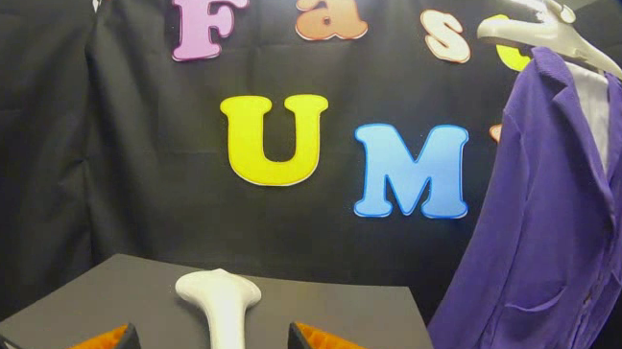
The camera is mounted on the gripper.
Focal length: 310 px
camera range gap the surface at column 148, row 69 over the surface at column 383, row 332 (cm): 53.0
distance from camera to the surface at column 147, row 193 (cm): 87.1
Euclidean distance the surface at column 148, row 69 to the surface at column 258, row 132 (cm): 44.1
